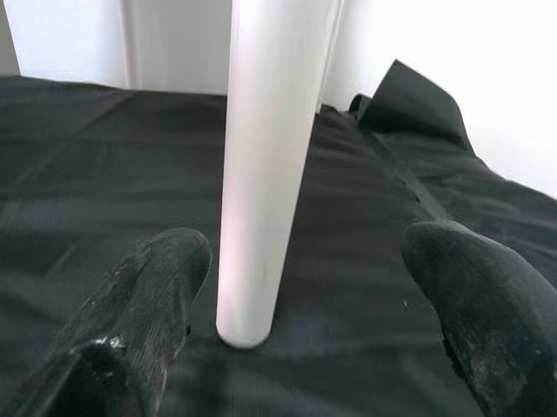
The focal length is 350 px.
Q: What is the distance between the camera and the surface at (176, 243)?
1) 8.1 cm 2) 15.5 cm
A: 1)
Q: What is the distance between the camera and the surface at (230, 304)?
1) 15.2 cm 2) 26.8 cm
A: 1)
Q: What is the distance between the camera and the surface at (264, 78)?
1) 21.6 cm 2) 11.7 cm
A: 2)
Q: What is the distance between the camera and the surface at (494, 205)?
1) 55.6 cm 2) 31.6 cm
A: 2)
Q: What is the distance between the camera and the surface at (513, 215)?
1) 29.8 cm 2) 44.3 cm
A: 1)
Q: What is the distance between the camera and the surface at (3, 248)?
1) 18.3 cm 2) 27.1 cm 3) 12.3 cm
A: 1)
